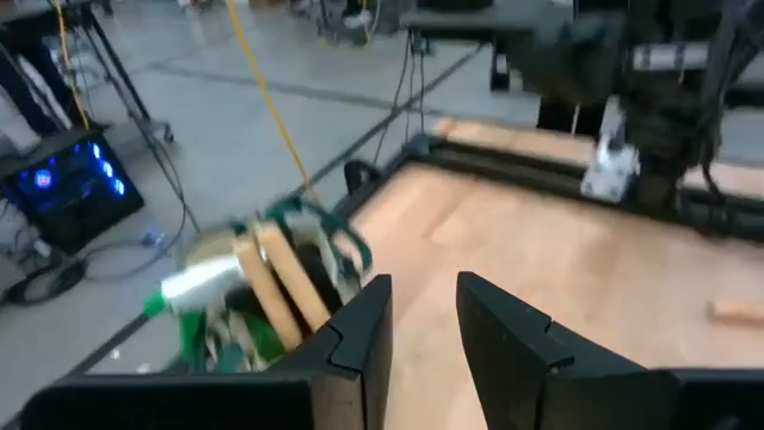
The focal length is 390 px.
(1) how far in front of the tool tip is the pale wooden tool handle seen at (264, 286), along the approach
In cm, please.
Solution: 15.3 cm in the pointing direction.
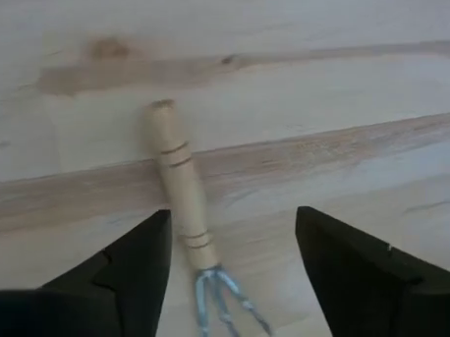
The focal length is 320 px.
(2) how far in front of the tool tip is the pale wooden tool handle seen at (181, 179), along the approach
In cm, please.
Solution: 6.5 cm in the pointing direction.
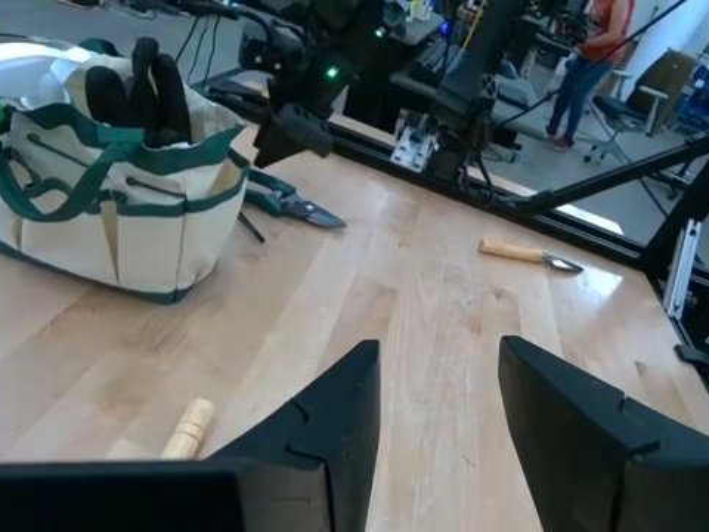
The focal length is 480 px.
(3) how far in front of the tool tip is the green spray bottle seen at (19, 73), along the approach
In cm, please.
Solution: 20.3 cm in the pointing direction.
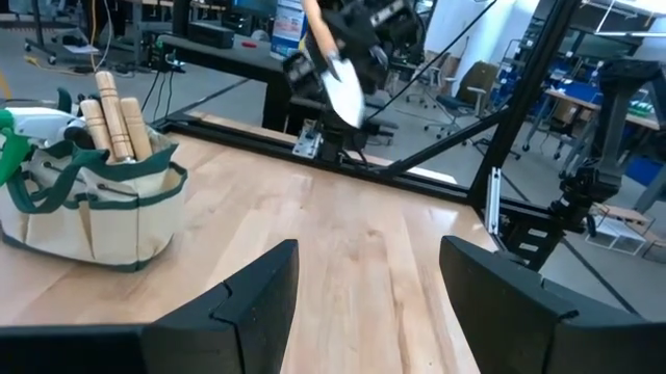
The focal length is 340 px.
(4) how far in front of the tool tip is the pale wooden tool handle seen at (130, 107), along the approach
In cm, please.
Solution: 26.1 cm in the pointing direction.
